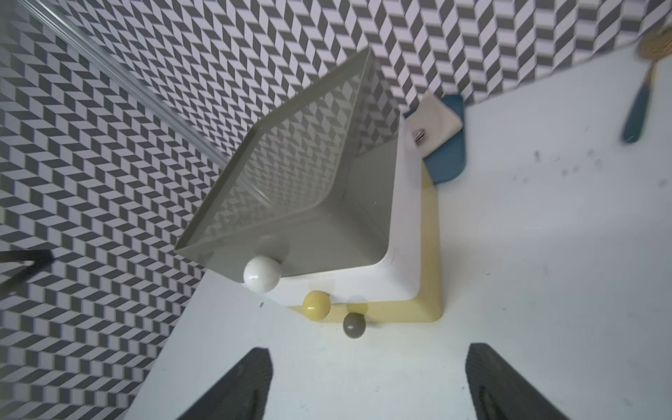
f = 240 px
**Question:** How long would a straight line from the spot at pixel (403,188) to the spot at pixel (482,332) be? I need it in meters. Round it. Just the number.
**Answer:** 0.16

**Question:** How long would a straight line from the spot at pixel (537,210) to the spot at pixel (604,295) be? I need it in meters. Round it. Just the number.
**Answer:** 0.10

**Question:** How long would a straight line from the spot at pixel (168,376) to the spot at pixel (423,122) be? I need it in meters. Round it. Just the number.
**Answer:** 0.70

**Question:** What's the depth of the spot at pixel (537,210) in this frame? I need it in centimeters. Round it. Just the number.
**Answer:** 27

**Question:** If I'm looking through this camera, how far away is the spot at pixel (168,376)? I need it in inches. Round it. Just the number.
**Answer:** 19

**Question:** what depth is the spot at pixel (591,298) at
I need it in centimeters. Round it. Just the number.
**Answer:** 21

